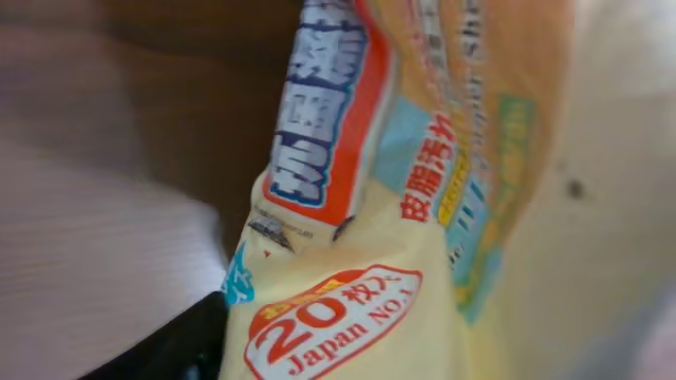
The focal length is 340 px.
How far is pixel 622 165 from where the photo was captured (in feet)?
0.50

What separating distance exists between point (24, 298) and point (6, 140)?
0.185ft

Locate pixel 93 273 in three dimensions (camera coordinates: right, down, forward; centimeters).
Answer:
(-8.7, 2.9, 12.0)

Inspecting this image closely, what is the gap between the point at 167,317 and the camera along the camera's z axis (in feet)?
0.44

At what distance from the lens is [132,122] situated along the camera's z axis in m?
0.10

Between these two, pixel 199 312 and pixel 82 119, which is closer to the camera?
pixel 199 312

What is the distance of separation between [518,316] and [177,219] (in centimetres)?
16.6

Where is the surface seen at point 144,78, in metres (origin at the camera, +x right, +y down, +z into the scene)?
(-0.058, -0.033, 0.100)

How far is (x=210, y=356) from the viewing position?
7.9 cm

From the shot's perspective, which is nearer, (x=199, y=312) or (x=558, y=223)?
(x=199, y=312)

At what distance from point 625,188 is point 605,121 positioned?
0.04 meters

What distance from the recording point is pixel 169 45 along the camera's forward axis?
0.10 meters

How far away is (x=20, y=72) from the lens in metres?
0.09

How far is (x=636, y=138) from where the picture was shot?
14.8 cm

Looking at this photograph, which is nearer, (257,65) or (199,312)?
(199,312)

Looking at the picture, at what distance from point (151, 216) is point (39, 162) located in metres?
0.04

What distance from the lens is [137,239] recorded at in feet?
0.39
